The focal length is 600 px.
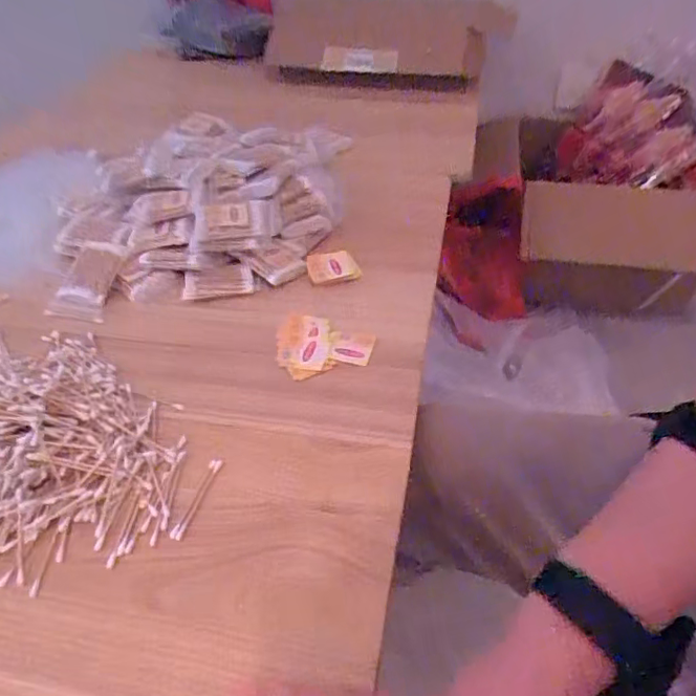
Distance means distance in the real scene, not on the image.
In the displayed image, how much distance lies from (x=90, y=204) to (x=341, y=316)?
363 mm

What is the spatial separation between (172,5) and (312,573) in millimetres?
1217

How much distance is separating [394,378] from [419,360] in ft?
0.113

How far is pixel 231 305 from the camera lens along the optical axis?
63.2 centimetres

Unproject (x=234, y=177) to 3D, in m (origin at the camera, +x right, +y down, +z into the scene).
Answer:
(-0.135, -0.202, 0.705)

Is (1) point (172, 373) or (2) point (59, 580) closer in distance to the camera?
(2) point (59, 580)

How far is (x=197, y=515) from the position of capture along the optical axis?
1.470 ft

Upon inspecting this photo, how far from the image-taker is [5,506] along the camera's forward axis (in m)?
0.438

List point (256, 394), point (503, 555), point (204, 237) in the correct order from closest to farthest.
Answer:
point (503, 555), point (256, 394), point (204, 237)

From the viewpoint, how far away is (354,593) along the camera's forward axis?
39.3 centimetres

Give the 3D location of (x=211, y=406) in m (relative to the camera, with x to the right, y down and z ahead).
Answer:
(-0.122, 0.052, 0.529)

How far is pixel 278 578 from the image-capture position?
0.409 metres

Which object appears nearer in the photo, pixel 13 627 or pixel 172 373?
pixel 13 627

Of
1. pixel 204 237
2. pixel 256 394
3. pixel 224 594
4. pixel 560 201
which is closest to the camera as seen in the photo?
pixel 224 594

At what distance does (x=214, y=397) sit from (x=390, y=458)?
17.1cm

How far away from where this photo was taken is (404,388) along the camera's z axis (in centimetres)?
53.3

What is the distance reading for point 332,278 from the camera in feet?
2.117

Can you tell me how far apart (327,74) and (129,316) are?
730 millimetres

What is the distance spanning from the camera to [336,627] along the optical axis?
375mm

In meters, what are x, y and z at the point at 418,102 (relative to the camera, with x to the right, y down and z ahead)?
(0.128, -0.443, 1.073)

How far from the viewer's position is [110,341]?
1.962 ft

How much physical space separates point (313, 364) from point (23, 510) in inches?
10.24

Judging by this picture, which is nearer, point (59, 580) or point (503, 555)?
point (59, 580)
